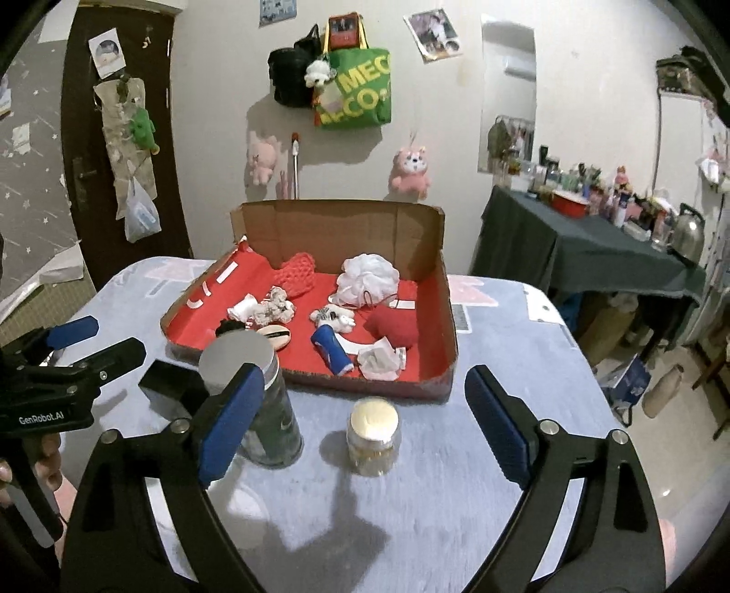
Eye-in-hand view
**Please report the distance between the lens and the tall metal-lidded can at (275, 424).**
Looks like 18.6 centimeters.

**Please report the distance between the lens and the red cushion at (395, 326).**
Looks like 34.6 centimeters.

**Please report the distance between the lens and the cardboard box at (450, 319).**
Looks like 29.5 centimeters.

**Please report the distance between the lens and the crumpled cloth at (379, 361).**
Looks like 31.5 centimeters.

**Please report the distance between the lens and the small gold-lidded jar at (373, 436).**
Looks like 17.7 centimeters.

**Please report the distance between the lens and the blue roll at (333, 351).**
Looks like 32.3 centimeters.

